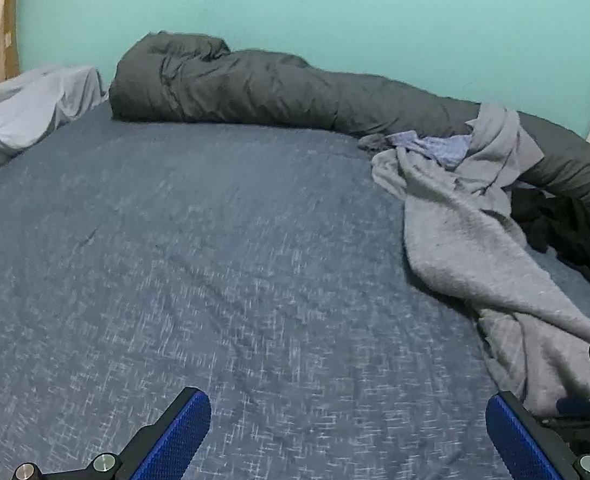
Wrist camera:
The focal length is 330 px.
**Would you say the dark duvet at [292, 95] or the black garment at [585, 242] is farther from the camera?
(a) the black garment (b) the dark duvet**
b

**Estimate how far from the lens the surface at [96, 362] is.
(a) 42.4 centimeters (b) 27.9 centimeters**
b

**the camera and the surface at [333, 465] less than 50 centimeters apart?
(a) No (b) Yes**
b

**Camera distance of the surface at [504, 174]?
(a) 48.5 centimeters (b) 77.1 centimeters**
b

